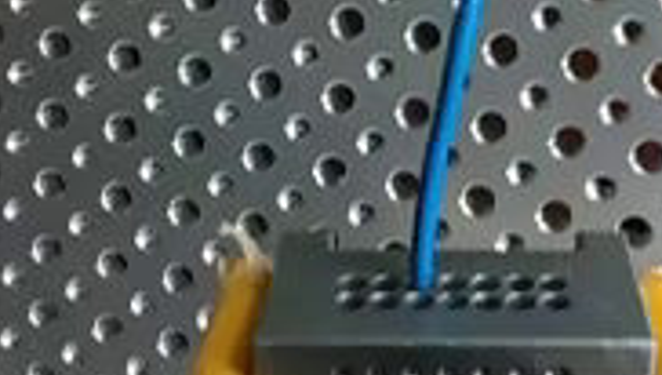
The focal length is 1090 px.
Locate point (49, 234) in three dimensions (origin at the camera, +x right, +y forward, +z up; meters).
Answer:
(-0.079, 0.322, -0.013)

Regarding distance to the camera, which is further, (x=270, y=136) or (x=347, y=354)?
(x=270, y=136)

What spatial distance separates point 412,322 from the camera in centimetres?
11.2

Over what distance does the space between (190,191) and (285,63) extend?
0.046 meters

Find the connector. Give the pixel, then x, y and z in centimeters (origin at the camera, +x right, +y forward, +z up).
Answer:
(449, 304), at (1.3, 11.6, -1.2)

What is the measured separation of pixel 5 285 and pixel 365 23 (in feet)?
0.445

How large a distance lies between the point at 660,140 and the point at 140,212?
143 mm

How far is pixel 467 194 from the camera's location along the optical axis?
282 mm

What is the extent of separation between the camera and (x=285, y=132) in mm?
291

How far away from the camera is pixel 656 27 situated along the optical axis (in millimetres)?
254

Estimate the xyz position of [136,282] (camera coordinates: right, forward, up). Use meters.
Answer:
(-0.054, 0.318, -0.027)

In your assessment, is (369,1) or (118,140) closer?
(369,1)

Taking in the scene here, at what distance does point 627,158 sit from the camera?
0.265 m

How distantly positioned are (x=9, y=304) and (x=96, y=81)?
0.242ft

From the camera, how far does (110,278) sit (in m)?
0.320

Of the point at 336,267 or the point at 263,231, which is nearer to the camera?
the point at 336,267

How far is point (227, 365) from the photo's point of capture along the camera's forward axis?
116 millimetres

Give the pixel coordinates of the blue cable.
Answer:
(463, 41)

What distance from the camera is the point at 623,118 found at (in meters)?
0.266
